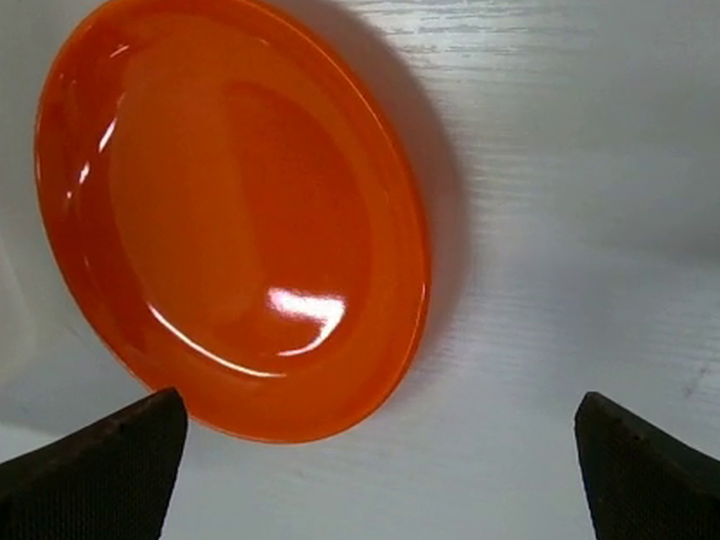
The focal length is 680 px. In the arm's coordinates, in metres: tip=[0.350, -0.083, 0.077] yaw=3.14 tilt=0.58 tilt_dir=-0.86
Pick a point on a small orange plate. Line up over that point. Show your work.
Small orange plate: pixel (227, 188)
Where the gripper would land: (477, 292)
Gap right in the image ≈ -0.085 m
Gap up in the image ≈ 0.024 m
Image right, in the arm's axes = (cos(yaw), sin(yaw)) = (cos(3.14), sin(3.14)) = (-1.000, 0.002)
Image up, in the arm's axes = (-sin(yaw), cos(yaw)) = (-0.002, -1.000)
Move = gap right × image right + gap up × image up = -0.085 × (-1.000, 0.002) + 0.024 × (-0.002, -1.000) = (0.085, -0.024) m
Goal = tip + move = (0.350, -0.083) + (0.085, -0.024) = (0.435, -0.107) m
Length of the move = √(0.085² + (-0.024)²) = 0.088 m
Lined up already (within 0.02 m)? 0.088 ≥ 0.02, so no
